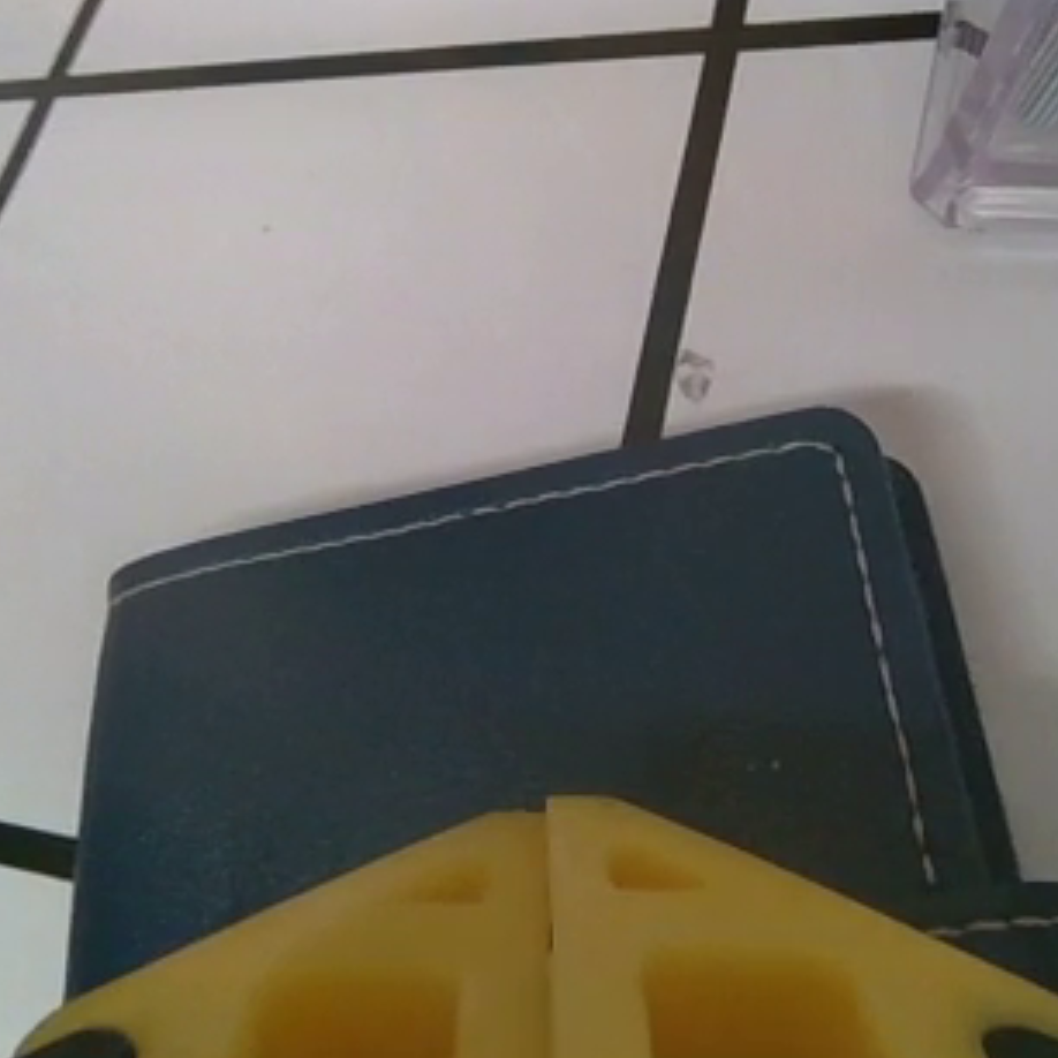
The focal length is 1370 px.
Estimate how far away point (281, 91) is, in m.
0.178
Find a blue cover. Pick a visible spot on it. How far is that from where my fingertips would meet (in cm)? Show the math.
Where the fingertips would meet: at (554, 888), depth ≈ 9.3 cm
Blue cover: at (675, 627), depth ≈ 10.8 cm
Forward = object depth - fingertip depth = 10.8 - 9.3 = 1.5 cm
Right of the fingertips ≈ 1.0 cm
Down from the fingertips ≈ -1.5 cm
Straight-line distance = √(forward² + right² + down²) = √(1.5² + 1.0² + (-1.5)²) = 2.3 cm
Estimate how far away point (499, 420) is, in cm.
14.1
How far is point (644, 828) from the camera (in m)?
0.086
